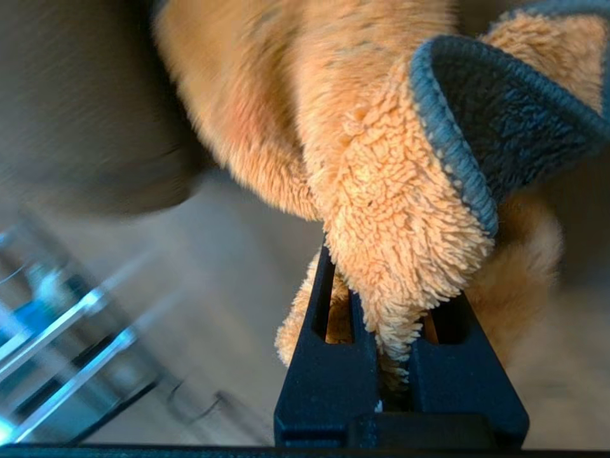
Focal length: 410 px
<question>How far is pixel (141, 267) from where the picture was taken in inches? A rough figure will do.</question>
<answer>23</answer>
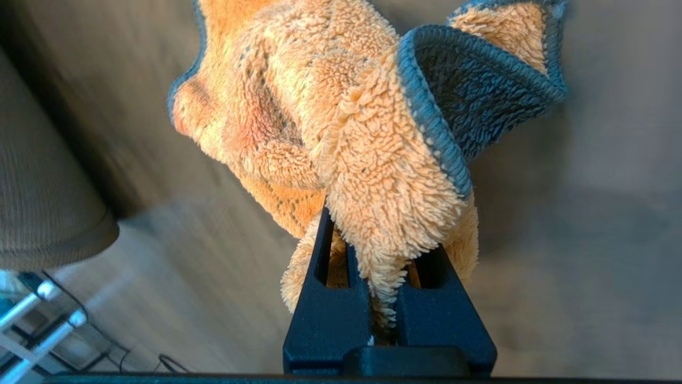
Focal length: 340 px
<question>How far is pixel (109, 177) from where the picture was taken in inches? A rough figure will do.</question>
<answer>13</answer>
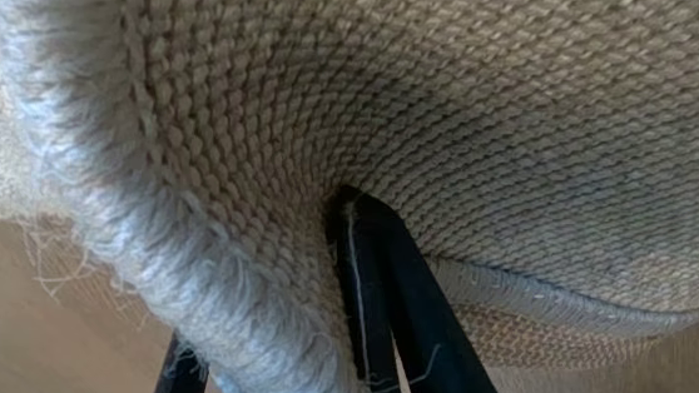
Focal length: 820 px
<question>How far is pixel (23, 255) from where the picture was taken in inches? A rough figure will do.</question>
<answer>19</answer>
